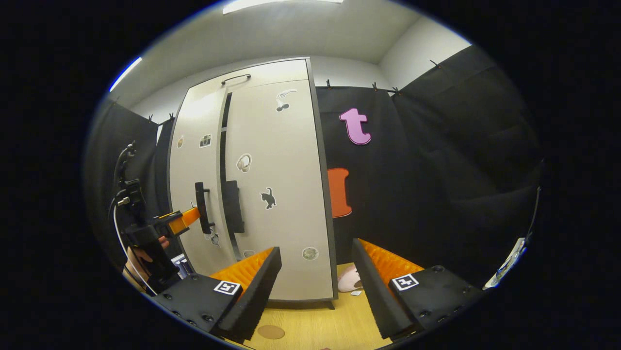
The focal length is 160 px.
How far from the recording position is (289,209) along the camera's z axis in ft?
1.225

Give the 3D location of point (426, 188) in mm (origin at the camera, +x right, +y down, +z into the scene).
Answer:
(728, 68, 779)

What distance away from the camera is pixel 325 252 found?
373 millimetres

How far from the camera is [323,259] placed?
14.66 inches

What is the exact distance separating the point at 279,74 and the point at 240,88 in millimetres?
143

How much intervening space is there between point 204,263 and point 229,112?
57.5 centimetres

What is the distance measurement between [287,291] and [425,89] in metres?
1.387

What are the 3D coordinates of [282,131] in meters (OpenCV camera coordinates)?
(-0.077, -0.143, 0.386)

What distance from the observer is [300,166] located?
0.380m

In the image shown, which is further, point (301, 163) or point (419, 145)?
point (419, 145)

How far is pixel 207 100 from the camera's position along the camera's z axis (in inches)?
15.55

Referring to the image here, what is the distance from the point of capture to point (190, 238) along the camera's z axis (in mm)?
362

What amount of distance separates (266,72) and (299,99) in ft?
0.687

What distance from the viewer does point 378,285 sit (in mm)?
68

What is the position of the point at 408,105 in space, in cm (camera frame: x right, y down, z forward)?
(70.4, -60.1, 84.5)

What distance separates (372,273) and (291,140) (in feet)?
1.200

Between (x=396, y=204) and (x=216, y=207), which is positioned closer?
(x=216, y=207)

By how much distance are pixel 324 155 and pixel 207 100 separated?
1.567 feet

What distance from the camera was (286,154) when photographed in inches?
15.00

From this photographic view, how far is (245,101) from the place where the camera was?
39.4 centimetres

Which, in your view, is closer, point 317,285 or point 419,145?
point 317,285
